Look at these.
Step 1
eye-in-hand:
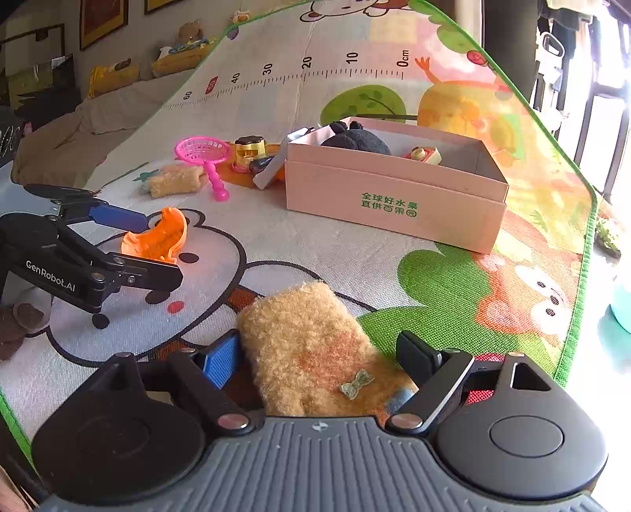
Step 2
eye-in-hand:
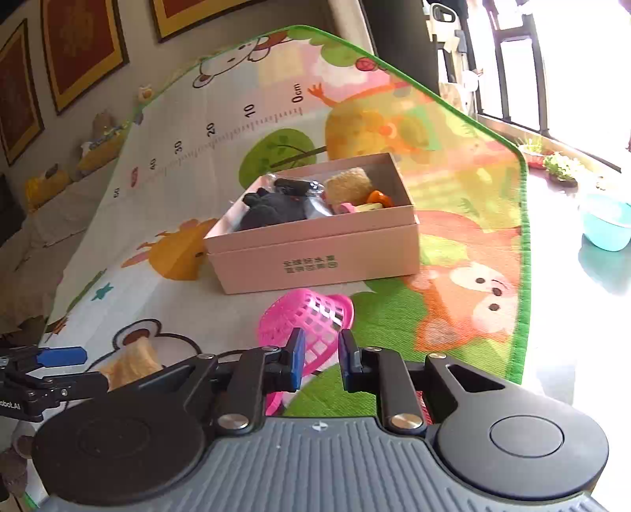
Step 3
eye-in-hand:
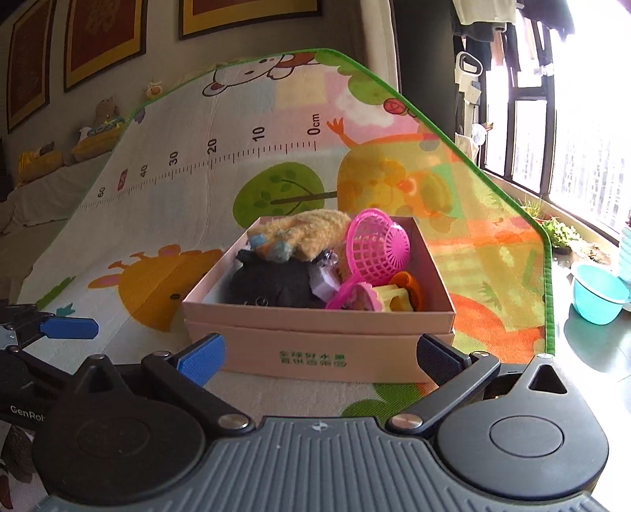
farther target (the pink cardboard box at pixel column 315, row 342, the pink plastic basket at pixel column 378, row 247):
The pink plastic basket.
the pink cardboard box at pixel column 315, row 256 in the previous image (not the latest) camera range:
10in.
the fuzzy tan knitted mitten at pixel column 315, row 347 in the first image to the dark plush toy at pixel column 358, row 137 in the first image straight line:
9in.
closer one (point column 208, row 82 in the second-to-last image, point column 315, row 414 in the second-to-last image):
Point column 315, row 414 in the second-to-last image.
